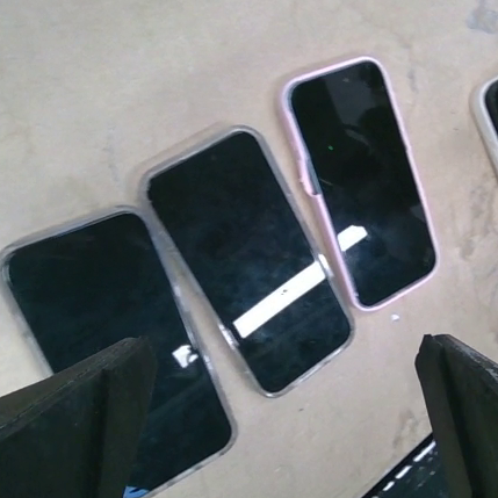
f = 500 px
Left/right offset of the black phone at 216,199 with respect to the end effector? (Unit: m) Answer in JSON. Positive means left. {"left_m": 0.046}
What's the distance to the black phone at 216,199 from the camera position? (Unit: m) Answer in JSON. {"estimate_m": 0.272}
